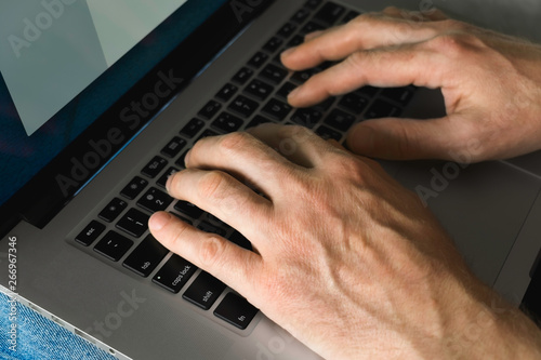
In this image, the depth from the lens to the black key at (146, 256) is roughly 521 mm.
